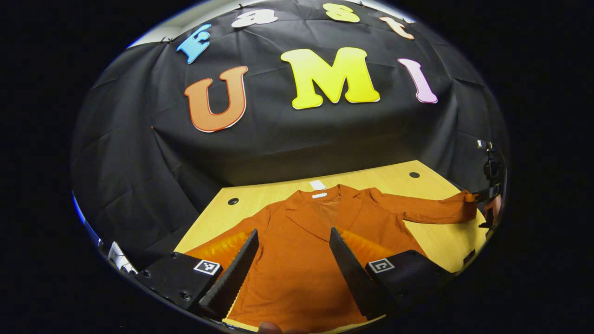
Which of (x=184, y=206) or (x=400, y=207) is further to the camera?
(x=184, y=206)

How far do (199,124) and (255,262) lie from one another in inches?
24.69

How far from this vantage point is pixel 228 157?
599mm

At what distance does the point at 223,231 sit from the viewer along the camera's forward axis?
0.418 meters

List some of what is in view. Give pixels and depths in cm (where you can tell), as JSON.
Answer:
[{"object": "wooden table", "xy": [441, 244]}, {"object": "white tag", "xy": [318, 185], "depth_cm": 58.9}, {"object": "orange jacket", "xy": [306, 241], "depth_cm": 33.8}]

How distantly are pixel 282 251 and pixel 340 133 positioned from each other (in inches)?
18.74

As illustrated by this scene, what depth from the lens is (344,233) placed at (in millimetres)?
125

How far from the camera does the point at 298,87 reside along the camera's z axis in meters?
0.457

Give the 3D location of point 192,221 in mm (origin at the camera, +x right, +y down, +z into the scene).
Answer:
(-588, 334, 654)

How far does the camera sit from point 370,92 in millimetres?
434

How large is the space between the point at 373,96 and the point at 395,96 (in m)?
0.104

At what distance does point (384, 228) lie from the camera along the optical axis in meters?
0.321

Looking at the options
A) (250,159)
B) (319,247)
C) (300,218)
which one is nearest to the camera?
(319,247)

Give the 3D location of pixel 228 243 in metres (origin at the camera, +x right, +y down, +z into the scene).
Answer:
(-0.058, 0.072, 0.103)

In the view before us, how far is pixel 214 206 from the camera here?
0.572 metres

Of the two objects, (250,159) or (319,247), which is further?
(250,159)

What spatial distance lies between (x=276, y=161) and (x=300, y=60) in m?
0.473

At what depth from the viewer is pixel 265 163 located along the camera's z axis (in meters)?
0.608
